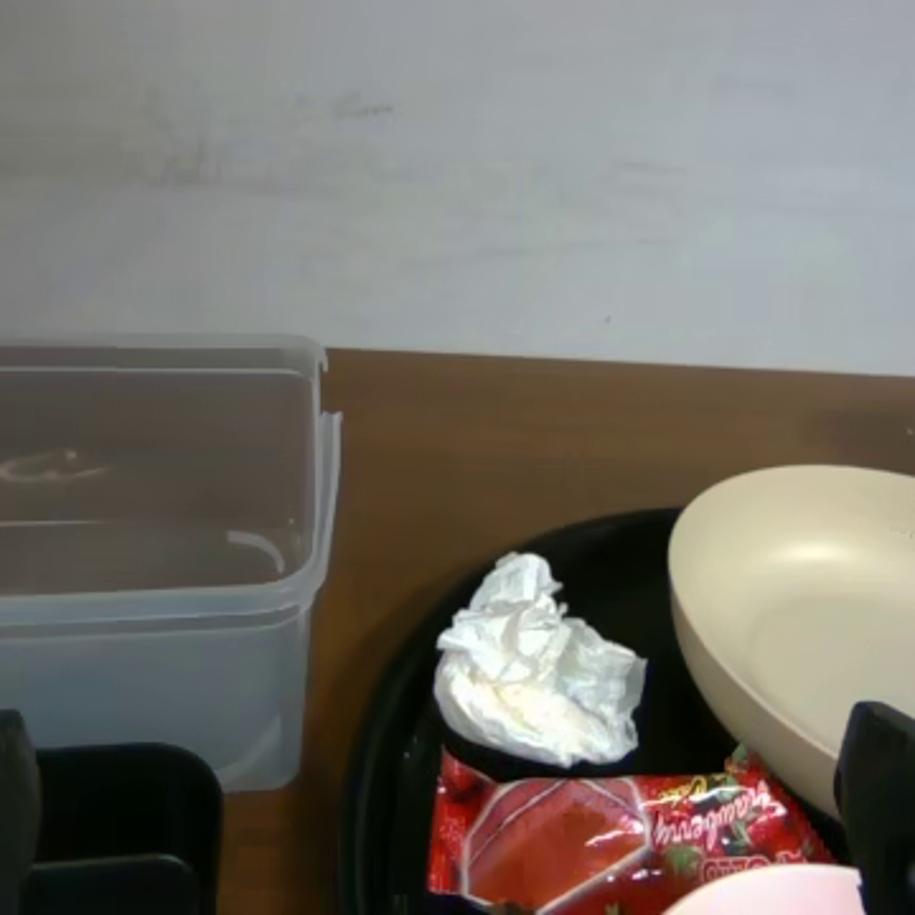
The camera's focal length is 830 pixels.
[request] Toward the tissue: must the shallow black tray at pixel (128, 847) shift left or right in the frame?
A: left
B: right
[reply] B
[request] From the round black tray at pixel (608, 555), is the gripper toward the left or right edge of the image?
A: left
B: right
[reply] A
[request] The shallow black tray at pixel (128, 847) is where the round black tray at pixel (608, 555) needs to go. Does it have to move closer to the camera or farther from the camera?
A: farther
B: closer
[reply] B
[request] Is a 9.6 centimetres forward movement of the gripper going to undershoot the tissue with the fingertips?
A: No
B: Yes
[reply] B
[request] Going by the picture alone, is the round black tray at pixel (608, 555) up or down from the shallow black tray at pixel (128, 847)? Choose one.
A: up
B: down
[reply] A
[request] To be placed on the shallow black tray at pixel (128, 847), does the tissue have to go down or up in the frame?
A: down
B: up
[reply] A
